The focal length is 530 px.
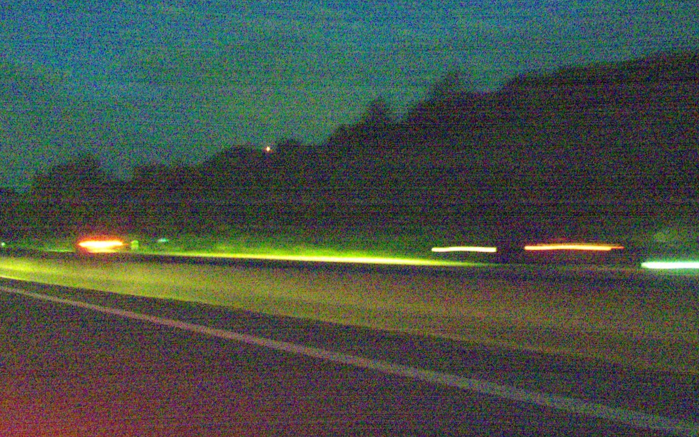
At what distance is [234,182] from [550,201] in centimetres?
4780

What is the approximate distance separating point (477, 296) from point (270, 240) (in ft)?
135

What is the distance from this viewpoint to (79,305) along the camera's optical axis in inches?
482

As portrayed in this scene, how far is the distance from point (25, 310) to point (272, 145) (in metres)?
56.4

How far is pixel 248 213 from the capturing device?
176 feet

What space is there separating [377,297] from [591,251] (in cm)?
1131

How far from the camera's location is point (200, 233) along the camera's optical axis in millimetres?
57908

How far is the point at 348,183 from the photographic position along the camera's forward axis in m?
51.2

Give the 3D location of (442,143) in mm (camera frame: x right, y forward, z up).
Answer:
(8602, 48613, 6700)

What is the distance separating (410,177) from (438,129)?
22.0ft

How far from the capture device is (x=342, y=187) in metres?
50.8

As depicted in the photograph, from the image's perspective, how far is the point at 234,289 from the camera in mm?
11137

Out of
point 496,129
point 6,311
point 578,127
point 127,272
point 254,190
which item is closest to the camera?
point 6,311

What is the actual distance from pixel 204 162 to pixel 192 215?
44.3ft

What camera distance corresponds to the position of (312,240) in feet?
143

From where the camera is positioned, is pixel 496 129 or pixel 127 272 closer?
pixel 127 272

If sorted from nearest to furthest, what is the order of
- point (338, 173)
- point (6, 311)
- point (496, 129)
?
point (6, 311) < point (496, 129) < point (338, 173)

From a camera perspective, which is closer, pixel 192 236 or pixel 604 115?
pixel 604 115

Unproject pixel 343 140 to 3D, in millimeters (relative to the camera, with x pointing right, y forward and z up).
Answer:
(-606, 60598, 8641)

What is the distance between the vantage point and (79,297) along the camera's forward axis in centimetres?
1393

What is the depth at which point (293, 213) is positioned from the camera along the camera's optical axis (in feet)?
156

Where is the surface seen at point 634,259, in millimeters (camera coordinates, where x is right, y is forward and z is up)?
(9042, 16243, -1263)

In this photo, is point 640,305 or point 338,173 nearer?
point 640,305
